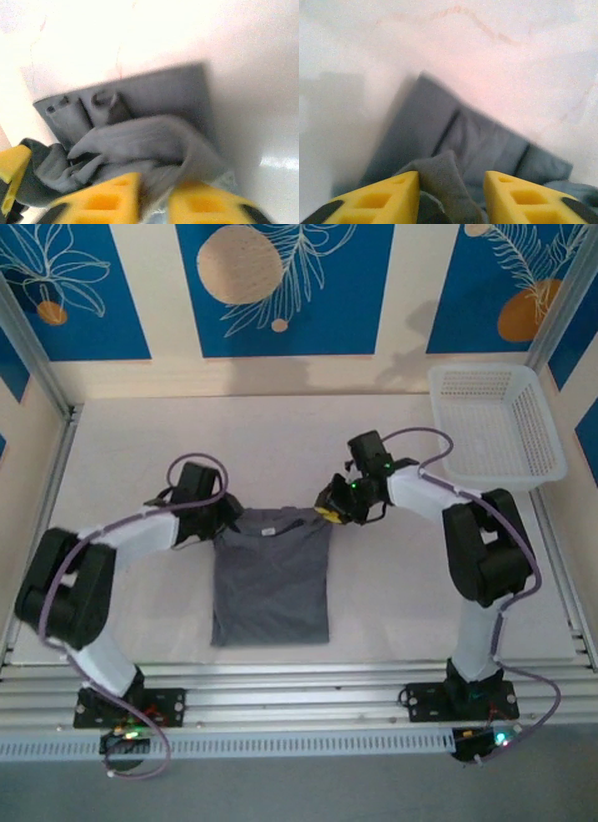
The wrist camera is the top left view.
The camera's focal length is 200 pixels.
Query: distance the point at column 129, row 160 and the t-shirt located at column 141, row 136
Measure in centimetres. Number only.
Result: 2.2
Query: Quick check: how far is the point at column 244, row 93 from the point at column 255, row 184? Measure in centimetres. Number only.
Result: 5.7
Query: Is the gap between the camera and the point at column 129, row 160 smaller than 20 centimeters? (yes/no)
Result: Yes
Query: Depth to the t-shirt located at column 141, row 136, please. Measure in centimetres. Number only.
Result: 12.6
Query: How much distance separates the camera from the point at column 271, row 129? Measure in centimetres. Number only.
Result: 10.2
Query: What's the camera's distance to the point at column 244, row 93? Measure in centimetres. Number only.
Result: 10.3
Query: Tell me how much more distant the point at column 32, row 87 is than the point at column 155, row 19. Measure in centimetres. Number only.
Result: 17.0
